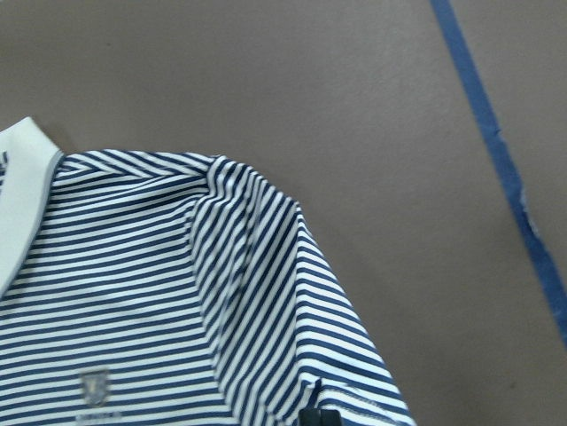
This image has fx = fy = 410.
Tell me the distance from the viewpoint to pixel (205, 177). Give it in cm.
About 24.7 cm from the camera.
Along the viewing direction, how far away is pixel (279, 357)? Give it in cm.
I'd say 21.3 cm.
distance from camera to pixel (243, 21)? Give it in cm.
Around 27.1 cm.
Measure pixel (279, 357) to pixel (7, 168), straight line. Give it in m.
Somewhere around 0.228 m.
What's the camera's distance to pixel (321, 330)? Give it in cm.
That's 16.5 cm.
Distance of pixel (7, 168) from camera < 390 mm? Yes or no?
Yes.
